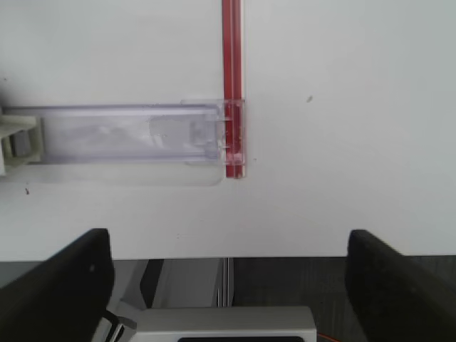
end effector advance needed to reach the red strip at (235, 122): 10 cm
the red strip at (235, 122) alignment move from the gripper's centerline: right: 0 cm; up: 2 cm
